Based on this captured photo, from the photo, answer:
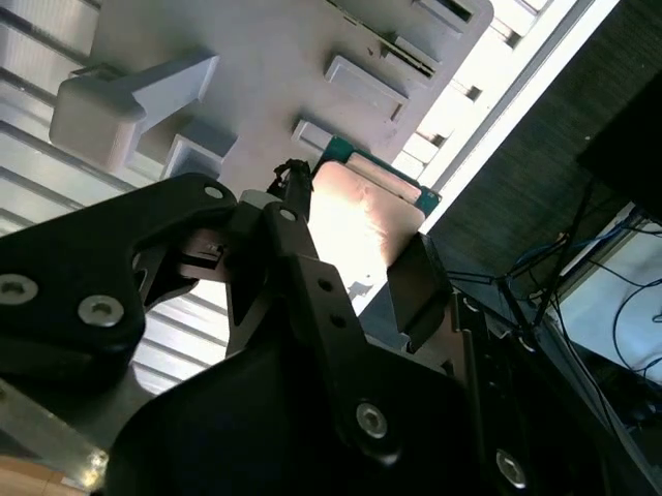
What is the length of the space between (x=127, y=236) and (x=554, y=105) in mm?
1248

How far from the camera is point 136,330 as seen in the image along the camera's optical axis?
0.07m

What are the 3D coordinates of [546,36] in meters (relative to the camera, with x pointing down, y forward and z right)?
(-0.136, 0.264, 0.142)

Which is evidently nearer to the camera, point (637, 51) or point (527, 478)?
point (527, 478)

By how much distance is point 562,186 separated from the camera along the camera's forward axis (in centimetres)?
120.7

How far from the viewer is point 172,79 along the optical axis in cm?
20.8

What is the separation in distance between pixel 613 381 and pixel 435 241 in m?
0.98

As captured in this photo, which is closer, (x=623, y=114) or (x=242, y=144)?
(x=242, y=144)

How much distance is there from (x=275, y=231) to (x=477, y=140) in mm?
246

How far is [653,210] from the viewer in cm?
91.2

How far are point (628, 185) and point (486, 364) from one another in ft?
3.94

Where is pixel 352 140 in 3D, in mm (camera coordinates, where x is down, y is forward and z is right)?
(-76, 297, 16)

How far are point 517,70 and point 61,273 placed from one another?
0.30 m

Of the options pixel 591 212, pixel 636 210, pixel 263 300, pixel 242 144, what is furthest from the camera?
pixel 591 212

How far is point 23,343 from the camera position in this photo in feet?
0.18

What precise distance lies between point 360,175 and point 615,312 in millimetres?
1469

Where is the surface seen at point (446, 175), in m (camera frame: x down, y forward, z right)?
(-0.054, 0.317, 0.090)

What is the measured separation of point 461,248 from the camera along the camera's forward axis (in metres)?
1.33

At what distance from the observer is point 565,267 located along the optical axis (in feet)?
3.58

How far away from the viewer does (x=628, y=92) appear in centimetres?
106.3

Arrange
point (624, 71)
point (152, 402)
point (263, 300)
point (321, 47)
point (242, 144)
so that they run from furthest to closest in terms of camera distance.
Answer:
point (624, 71)
point (242, 144)
point (321, 47)
point (263, 300)
point (152, 402)

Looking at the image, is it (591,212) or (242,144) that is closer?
(242,144)

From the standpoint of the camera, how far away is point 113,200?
0.286 feet
